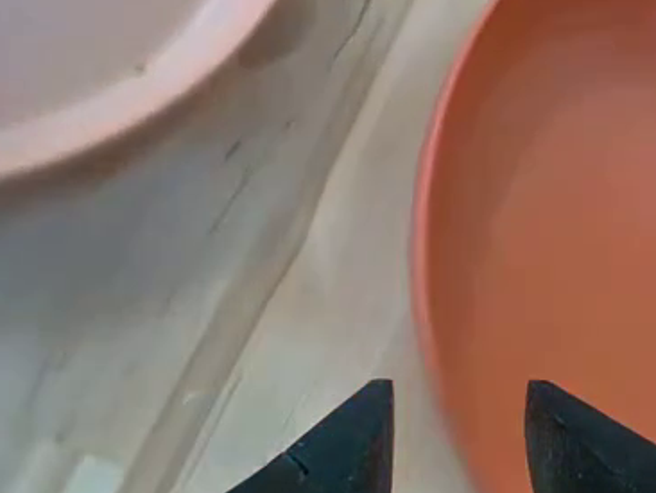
Gripper needs to go left or right to reach the pale pink plate seen at (2, 70)?
(a) right
(b) left
=> (b) left
Is the target, the orange-red plate seen at (635, 271), left or right of where the fingers are?
(a) left
(b) right
=> (b) right
Report the distance the orange-red plate seen at (635, 271) lies ahead of the fingertips along the gripper's heading.
(a) 0.015 meters
(b) 0.028 meters
(c) 0.095 meters
(d) 0.051 meters
=> (c) 0.095 meters
If the end effector travels 0.01 meters straight along where it's pointed, does it stop short of the pale pink plate seen at (2, 70)?
(a) Yes
(b) No
=> (a) Yes
